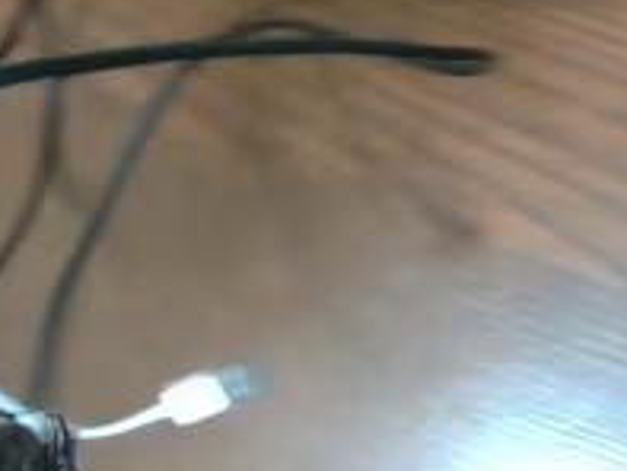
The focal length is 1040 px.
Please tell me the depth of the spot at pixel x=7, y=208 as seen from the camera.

53.0 cm

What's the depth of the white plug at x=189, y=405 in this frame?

47.6 cm

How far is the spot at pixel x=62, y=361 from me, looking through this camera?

51.4 cm

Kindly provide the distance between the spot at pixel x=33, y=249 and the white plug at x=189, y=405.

11.1 cm

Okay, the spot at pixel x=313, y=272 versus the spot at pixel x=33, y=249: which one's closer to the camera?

the spot at pixel x=313, y=272

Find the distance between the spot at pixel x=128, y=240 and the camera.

49.1 cm

